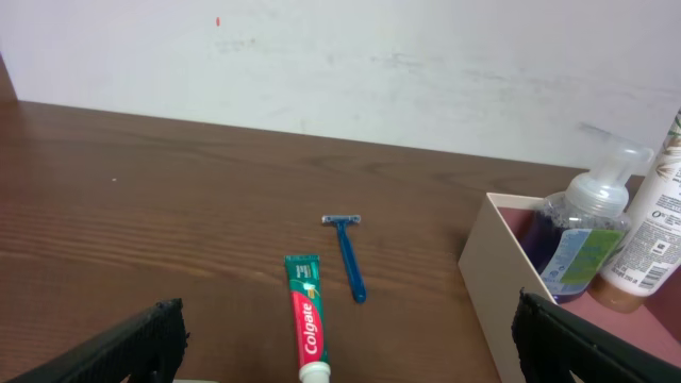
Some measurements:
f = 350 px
What's the approach-axis offset to the toothpaste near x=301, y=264 from the fingertips? [cm] A rough figure will do.

19

Would the gripper have to move left or right to meet the toothpaste?

left

